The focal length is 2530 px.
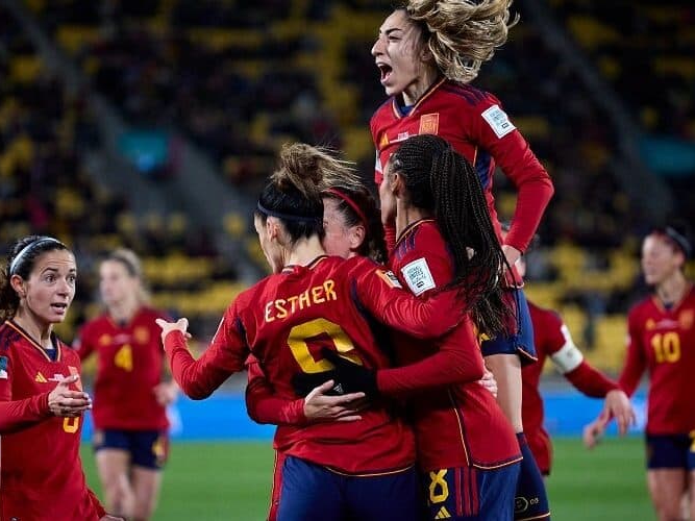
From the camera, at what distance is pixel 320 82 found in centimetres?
4987

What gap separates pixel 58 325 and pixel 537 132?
1516 cm

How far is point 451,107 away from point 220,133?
3610 cm

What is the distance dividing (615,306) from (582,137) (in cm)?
975

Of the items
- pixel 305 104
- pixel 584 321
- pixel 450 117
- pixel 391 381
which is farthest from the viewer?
pixel 305 104

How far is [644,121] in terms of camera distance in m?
51.5

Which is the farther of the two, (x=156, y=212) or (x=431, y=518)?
(x=156, y=212)

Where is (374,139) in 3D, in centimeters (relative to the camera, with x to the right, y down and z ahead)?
(12, -53, 1103)

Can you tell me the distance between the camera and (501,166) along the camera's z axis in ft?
33.9

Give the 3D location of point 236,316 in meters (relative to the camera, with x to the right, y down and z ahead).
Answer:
(-0.40, 0.20, 9.07)

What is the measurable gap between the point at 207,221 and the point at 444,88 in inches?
1377

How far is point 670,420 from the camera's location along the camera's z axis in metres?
16.6

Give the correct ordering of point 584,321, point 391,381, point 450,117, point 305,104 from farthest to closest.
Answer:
1. point 305,104
2. point 584,321
3. point 450,117
4. point 391,381

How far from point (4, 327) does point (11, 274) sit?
0.32 meters

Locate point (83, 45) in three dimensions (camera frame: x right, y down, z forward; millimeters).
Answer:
(-5148, -4202, 49327)

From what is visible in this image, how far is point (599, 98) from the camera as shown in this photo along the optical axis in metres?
52.7

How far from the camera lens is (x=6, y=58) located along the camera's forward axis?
4741cm

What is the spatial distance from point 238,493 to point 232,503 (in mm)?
1344

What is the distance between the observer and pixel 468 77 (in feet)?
35.3

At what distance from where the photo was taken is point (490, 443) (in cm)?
906

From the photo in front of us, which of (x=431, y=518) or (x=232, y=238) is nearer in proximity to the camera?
(x=431, y=518)

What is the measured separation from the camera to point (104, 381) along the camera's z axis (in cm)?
1895

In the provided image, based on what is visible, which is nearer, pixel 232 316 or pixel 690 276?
pixel 232 316
